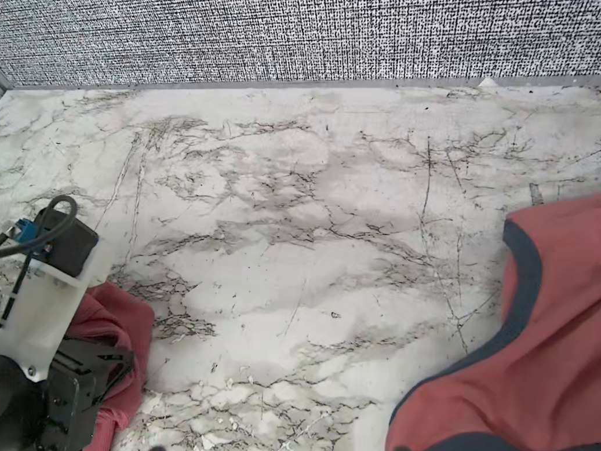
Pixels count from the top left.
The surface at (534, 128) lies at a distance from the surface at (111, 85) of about 0.58 m.
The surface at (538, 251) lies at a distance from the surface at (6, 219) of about 0.60 m.
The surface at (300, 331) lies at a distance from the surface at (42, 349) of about 0.19 m.
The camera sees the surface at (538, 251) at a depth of 0.30 m.
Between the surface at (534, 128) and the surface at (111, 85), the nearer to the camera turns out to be the surface at (534, 128).
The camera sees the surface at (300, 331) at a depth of 0.34 m.
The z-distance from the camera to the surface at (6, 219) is 0.50 m.
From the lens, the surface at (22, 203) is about 0.50 m away.
